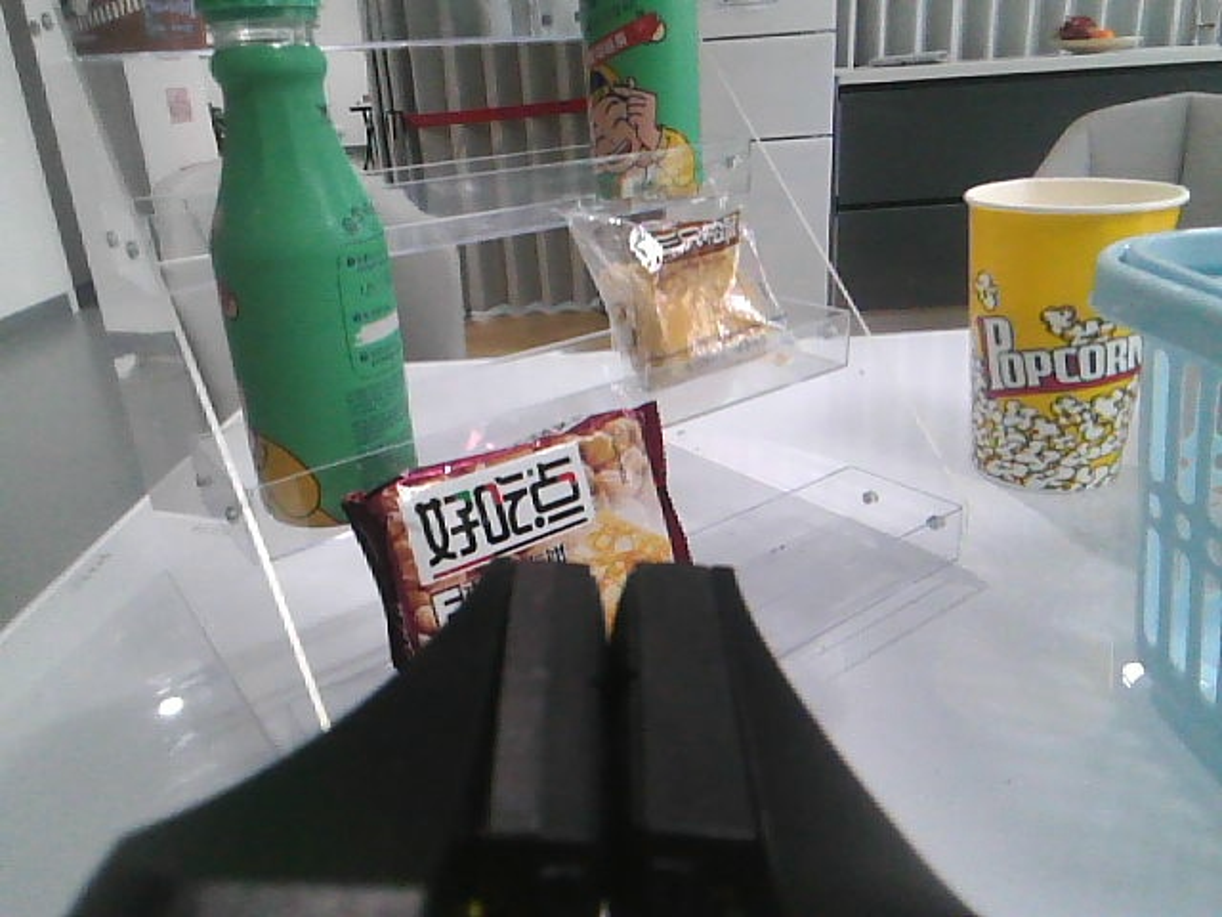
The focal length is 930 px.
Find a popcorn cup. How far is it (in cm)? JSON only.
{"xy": [1053, 327], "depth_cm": 54.5}
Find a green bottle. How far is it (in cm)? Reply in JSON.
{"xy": [308, 327], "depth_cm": 35.2}
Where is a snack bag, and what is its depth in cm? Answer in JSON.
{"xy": [518, 526], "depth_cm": 36.7}
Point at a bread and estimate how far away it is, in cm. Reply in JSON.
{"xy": [680, 287], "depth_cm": 48.0}
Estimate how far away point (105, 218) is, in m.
0.426
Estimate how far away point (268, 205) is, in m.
0.343
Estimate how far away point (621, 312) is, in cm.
49.3
